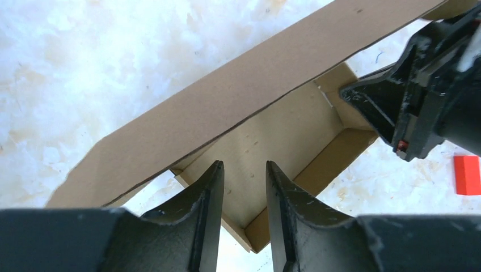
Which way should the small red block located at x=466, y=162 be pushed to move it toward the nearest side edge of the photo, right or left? Right
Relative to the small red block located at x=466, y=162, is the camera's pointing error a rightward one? No
